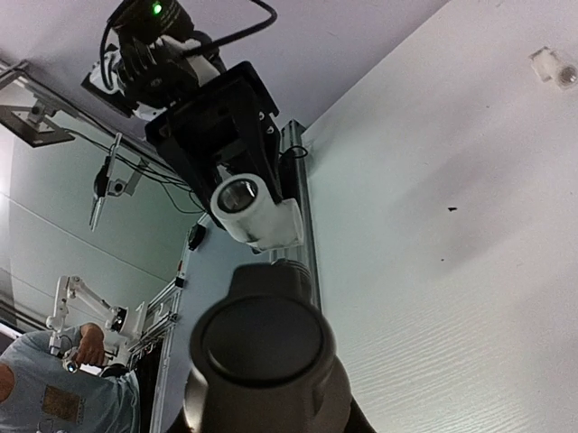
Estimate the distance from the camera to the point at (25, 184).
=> 132.1 cm
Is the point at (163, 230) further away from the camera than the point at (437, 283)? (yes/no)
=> Yes
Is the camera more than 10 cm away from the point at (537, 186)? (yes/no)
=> Yes
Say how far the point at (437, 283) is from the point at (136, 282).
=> 201.1 cm
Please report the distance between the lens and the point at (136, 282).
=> 190.6 cm
